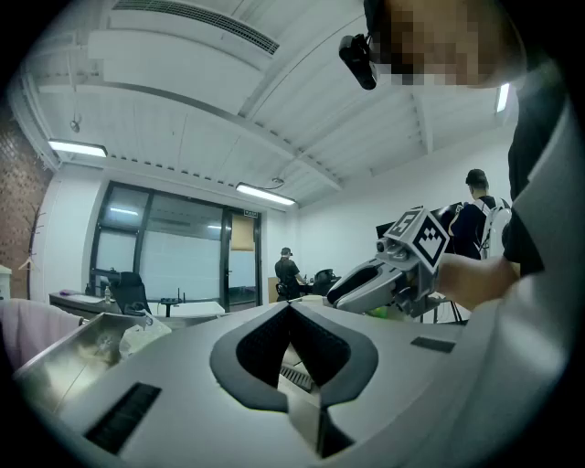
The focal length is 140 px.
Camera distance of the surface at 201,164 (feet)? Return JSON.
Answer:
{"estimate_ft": 6.9}
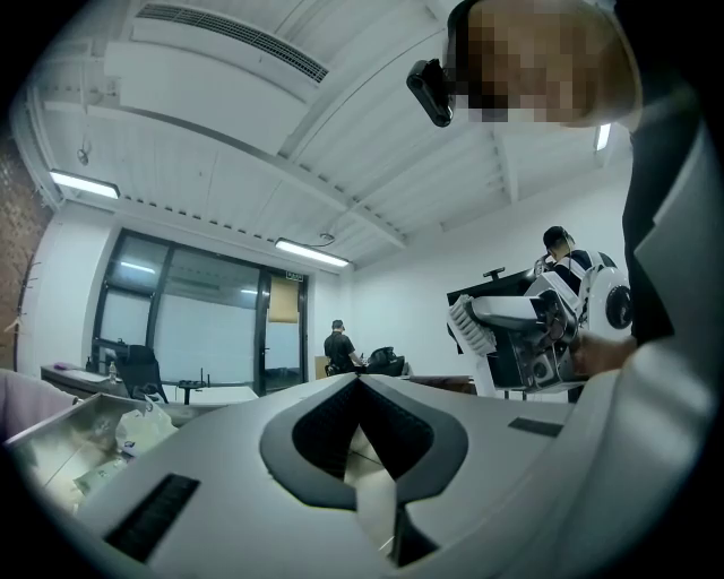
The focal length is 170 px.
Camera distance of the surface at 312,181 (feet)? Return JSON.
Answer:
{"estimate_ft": 5.5}
